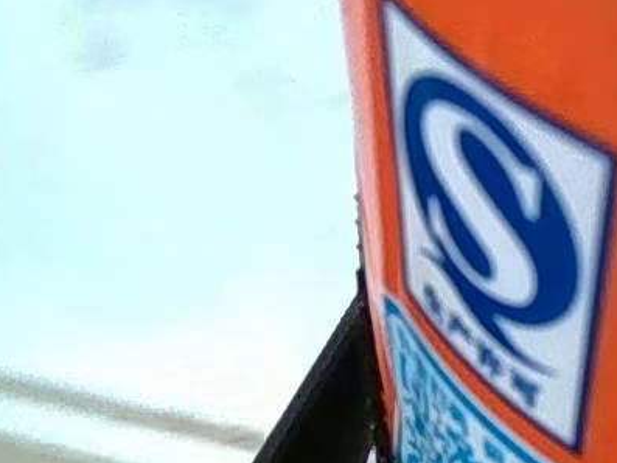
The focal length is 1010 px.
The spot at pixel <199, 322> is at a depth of 407 mm.
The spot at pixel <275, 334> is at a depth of 393 mm.
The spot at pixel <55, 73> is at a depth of 321 mm.
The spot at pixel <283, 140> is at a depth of 308 mm.
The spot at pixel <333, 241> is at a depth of 336 mm.
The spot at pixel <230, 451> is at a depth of 468 mm.
